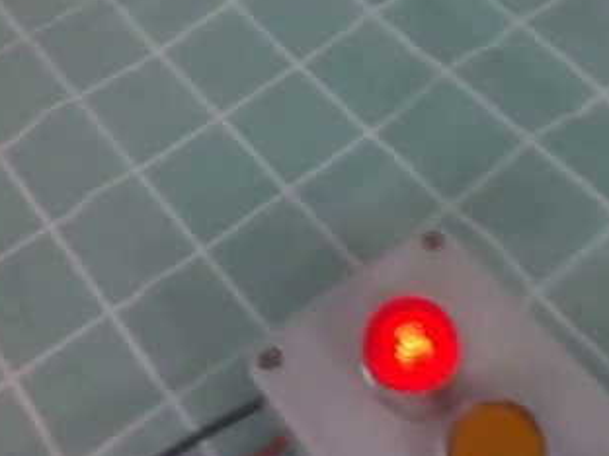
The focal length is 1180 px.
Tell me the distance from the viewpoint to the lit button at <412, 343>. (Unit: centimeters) 32.3 cm
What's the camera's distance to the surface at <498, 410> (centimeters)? 31.1 cm
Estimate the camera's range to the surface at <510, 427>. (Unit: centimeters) 30.8 cm
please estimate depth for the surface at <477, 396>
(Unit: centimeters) 32.0 cm
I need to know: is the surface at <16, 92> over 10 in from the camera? yep
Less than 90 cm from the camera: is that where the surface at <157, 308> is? yep
